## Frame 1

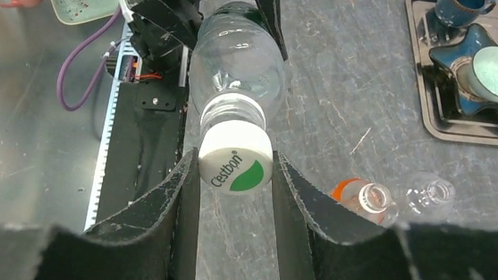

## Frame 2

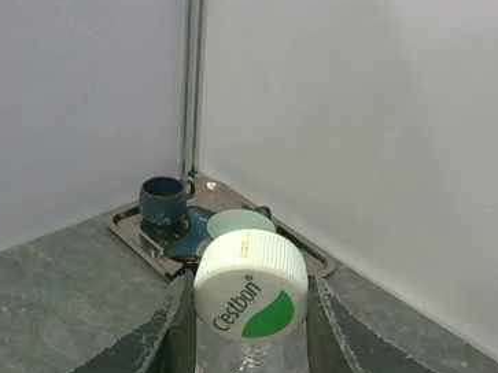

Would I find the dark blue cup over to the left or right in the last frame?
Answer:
left
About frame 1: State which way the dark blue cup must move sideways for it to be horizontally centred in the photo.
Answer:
left
